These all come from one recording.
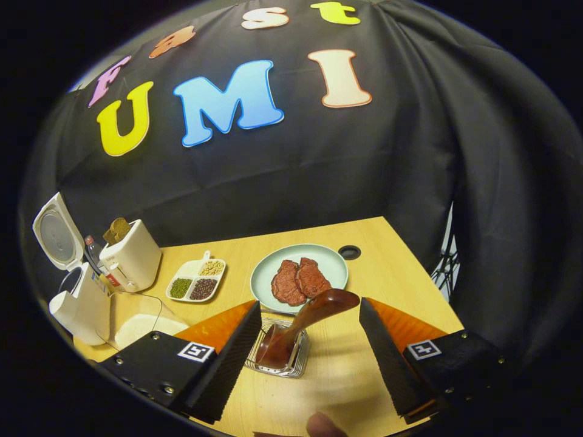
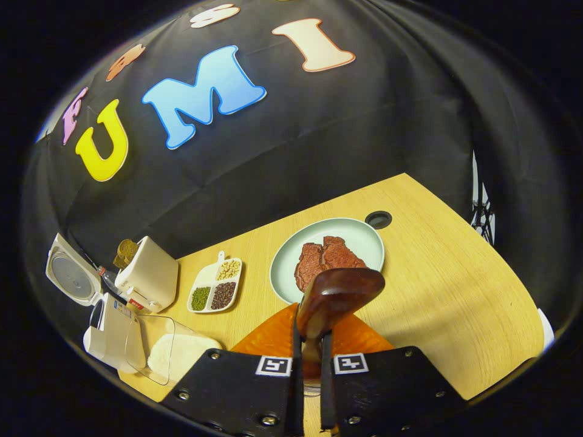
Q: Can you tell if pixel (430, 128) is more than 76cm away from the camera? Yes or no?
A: no
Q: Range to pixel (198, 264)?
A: about 52.6cm
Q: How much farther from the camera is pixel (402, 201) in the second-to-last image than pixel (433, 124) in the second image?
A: 19.5cm
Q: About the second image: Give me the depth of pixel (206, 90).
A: about 41.7cm
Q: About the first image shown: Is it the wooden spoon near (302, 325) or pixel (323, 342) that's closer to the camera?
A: the wooden spoon near (302, 325)
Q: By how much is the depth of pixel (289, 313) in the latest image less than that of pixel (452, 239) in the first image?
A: 42.6cm
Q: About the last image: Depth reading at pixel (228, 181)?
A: about 56.6cm
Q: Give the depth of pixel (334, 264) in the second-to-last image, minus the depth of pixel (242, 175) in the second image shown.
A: -16.9cm
